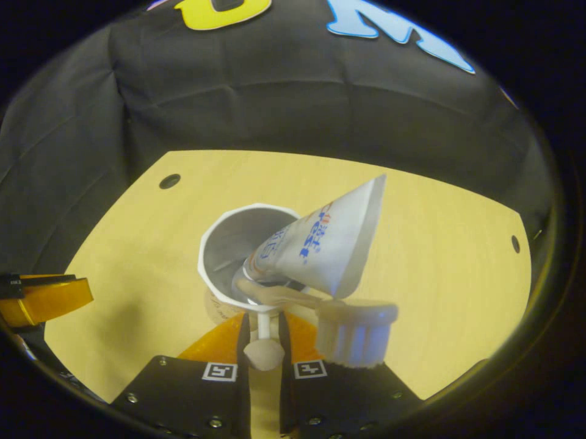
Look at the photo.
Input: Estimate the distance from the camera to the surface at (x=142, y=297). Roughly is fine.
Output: Approximately 28 cm.
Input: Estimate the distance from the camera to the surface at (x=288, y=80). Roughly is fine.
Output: Approximately 38 cm.
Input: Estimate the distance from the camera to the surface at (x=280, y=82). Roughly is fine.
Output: Approximately 39 cm.
